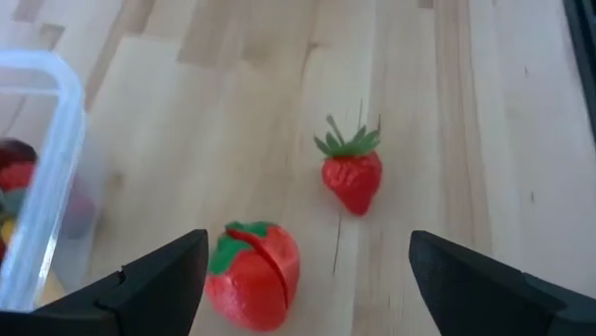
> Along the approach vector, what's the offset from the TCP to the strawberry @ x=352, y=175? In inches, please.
I'd say 2.3 in.
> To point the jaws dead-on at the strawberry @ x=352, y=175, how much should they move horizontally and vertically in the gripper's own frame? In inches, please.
1.0 in right and 0.2 in up should do it.
